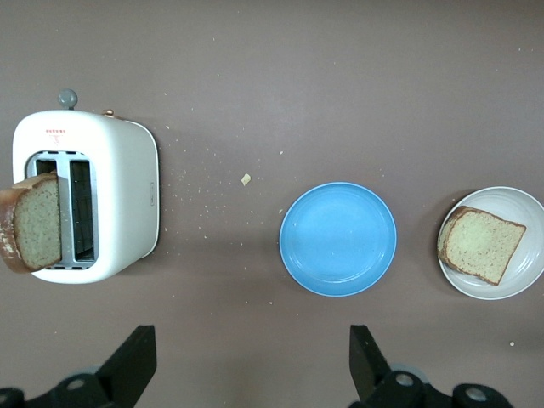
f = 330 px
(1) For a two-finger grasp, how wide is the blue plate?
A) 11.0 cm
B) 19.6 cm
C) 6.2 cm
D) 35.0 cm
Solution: B
